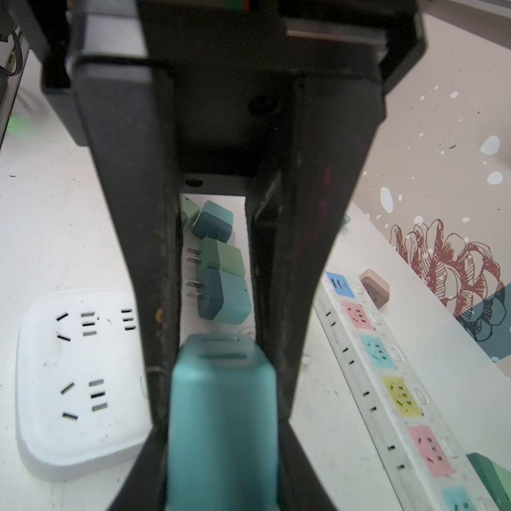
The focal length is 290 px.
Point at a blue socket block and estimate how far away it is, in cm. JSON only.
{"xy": [224, 437], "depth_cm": 6.5}
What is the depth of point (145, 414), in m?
0.162
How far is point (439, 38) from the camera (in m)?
0.639
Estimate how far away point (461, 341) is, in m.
0.480
